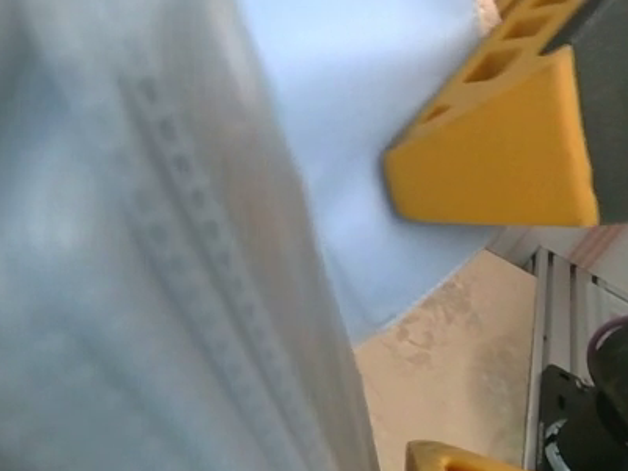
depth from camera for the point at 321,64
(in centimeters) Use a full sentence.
Looking through the camera, the point at 321,64 is about 11.0 cm away.

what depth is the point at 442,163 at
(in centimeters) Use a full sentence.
The point at 442,163 sits 11.5 cm from the camera.

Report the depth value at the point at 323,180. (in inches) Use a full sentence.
The point at 323,180 lies at roughly 4.6 in from the camera.

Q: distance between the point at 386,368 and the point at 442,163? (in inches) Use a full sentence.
The real-world distance between the point at 386,368 and the point at 442,163 is approximately 15.0 in.

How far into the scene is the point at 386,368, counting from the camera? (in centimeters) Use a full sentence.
The camera sees the point at 386,368 at a depth of 47.6 cm.

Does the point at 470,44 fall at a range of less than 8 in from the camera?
yes

